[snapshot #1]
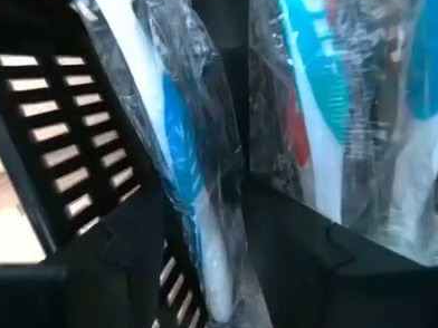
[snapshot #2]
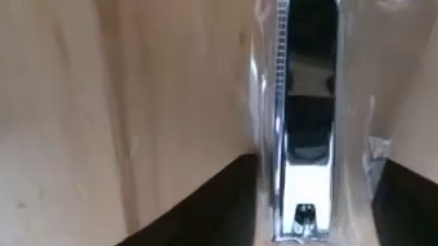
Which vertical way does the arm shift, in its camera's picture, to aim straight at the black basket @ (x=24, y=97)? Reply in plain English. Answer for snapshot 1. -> From the wrist cam's viewpoint, getting the tool on the black basket @ (x=24, y=97) means going up.
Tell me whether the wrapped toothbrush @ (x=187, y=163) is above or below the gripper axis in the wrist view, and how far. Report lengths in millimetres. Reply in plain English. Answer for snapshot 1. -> To line the gripper up with the wrapped toothbrush @ (x=187, y=163) in its own frame, it must move 20 mm up.
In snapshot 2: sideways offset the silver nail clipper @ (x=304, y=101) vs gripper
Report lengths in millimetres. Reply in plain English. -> The left/right displacement of the silver nail clipper @ (x=304, y=101) relative to the tool tip is 4 mm left.
